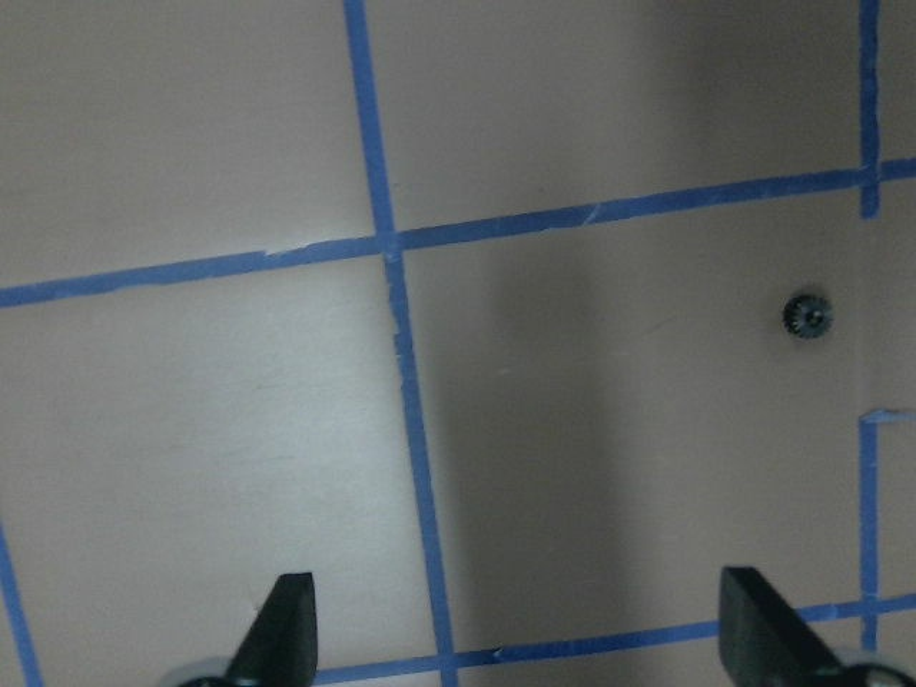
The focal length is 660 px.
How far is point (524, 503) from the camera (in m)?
0.367
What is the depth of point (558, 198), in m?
0.334
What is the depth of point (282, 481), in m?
0.365
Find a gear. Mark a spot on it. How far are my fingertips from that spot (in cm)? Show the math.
Where the fingertips would meet: at (513, 584), depth ≈ 16.0 cm
Gear: at (806, 314), depth ≈ 34.1 cm
Ahead = object depth - fingertip depth = 34.1 - 16.0 = 18.1 cm
Right of the fingertips ≈ 16.5 cm
Down from the fingertips ≈ -7.4 cm
Straight-line distance = sqrt(ahead^2 + right^2 + down^2) = sqrt(18.1^2 + 16.5^2 + (-7.4)^2) = 25.6 cm
